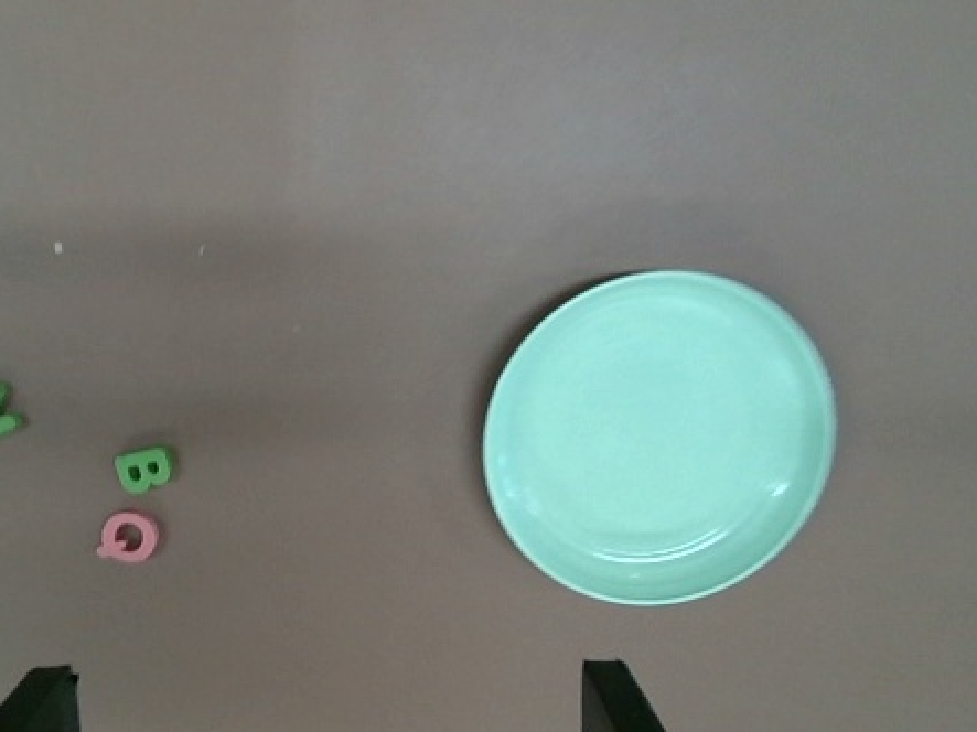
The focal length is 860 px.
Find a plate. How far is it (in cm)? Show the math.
Location: (662, 417)
Opposite edges: (484, 437), (834, 437)
Size in the image = 834 - 484 = 350 px
Actual size ≈ 19.9 cm
Depth = focal length × actual size / size in the image = 860 × 19.9 / 350 = 48.9 cm
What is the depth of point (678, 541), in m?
0.513
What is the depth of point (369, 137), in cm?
47.1
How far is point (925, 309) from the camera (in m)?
0.488
